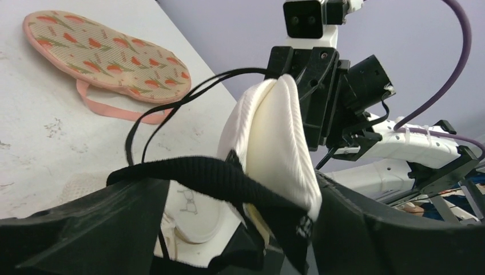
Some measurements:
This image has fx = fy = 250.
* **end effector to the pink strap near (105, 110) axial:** 24.5 cm
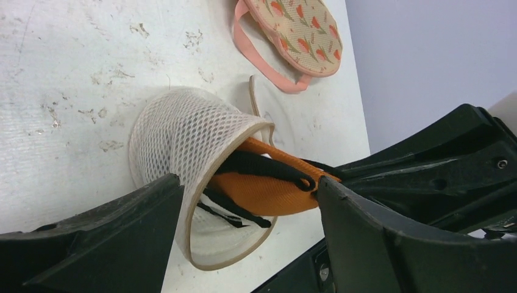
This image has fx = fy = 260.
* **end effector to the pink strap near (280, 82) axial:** 29.4 cm
